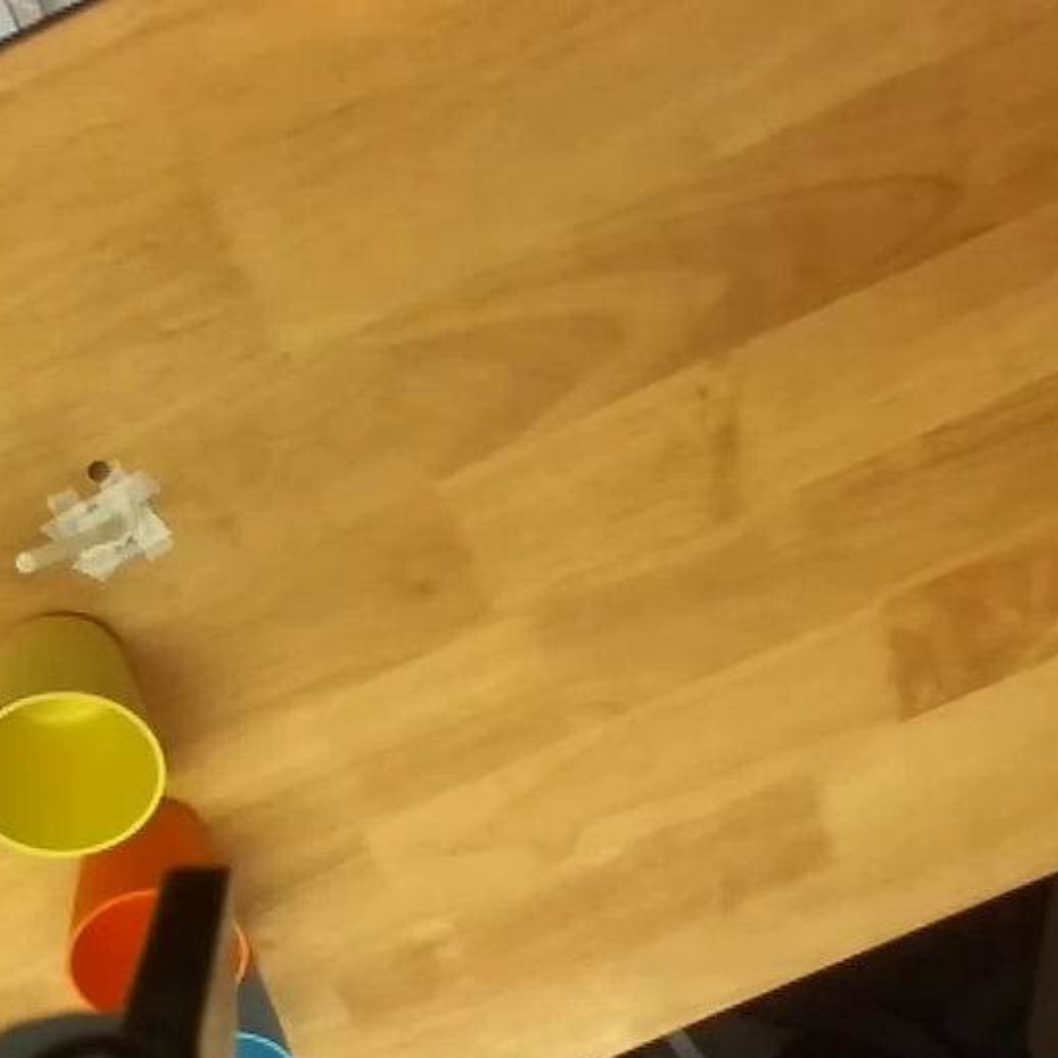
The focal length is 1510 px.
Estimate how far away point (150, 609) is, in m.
0.643
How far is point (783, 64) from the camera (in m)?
0.560
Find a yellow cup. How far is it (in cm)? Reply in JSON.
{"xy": [64, 767], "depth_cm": 63.2}
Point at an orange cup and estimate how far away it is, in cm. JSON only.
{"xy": [120, 876], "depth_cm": 63.3}
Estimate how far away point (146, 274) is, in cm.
56.3
